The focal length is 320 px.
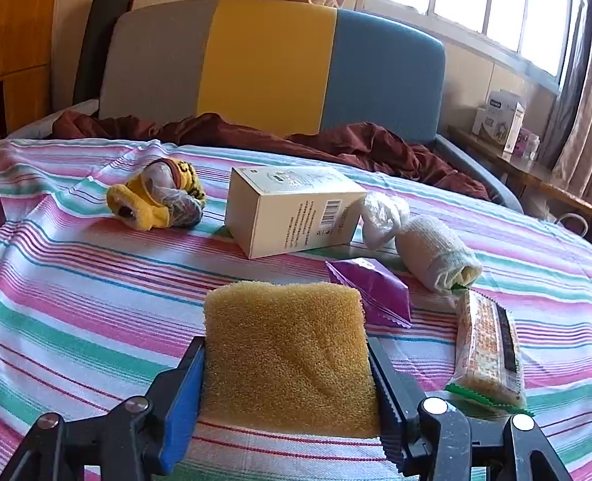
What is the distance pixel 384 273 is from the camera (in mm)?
172

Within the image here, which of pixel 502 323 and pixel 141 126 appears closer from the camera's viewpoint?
pixel 502 323

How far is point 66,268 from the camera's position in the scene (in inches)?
6.73

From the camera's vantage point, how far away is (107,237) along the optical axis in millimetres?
208

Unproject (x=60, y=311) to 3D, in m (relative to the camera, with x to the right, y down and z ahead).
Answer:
(-0.134, 0.039, 0.140)

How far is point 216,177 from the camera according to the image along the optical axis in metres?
0.333

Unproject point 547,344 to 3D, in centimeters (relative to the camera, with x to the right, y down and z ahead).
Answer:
(21.2, 8.2, 19.2)

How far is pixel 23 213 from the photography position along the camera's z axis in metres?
0.212

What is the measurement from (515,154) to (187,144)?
1.212 m

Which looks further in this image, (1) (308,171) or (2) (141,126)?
(2) (141,126)

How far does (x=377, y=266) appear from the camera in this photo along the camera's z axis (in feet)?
0.593

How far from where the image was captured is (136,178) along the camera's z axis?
0.206 metres

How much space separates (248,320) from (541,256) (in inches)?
16.44

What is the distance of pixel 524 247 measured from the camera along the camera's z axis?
1.126ft

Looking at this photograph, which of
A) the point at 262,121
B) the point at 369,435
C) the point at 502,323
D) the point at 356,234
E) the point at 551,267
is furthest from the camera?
the point at 262,121

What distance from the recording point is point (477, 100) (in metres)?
1.119

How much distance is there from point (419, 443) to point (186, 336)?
0.124 metres

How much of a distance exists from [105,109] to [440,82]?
1.103m

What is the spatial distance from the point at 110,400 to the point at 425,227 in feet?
0.770

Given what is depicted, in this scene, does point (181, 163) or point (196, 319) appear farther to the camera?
point (181, 163)

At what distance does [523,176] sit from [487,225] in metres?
0.559

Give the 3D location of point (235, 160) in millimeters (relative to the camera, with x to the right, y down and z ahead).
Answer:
(-76, -102, 387)

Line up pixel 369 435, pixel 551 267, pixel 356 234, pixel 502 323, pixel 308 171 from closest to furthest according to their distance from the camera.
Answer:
pixel 369 435 < pixel 502 323 < pixel 308 171 < pixel 356 234 < pixel 551 267
